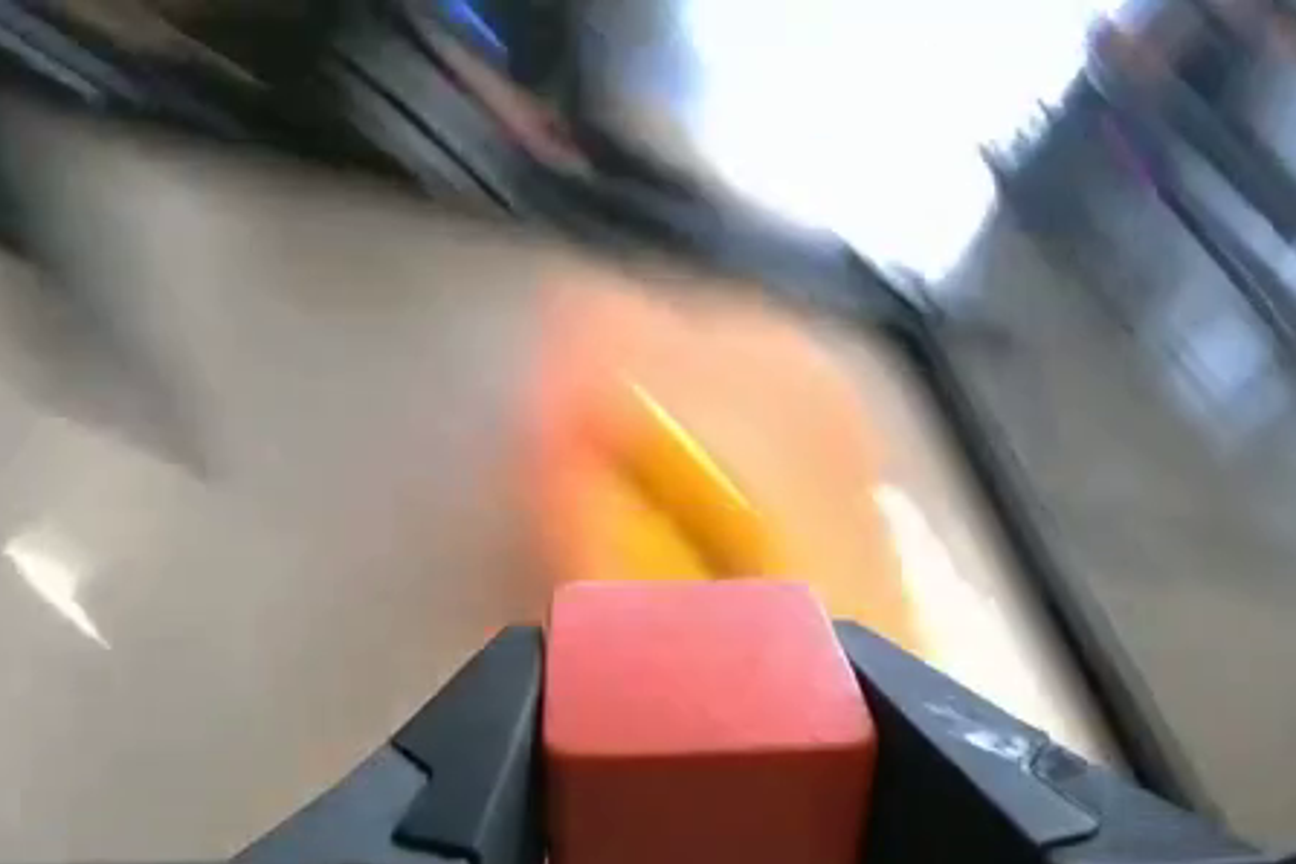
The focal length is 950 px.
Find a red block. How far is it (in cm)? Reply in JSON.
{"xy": [711, 729], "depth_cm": 8.5}
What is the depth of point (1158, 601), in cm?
201.2
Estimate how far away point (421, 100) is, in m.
0.49
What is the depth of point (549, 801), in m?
0.09
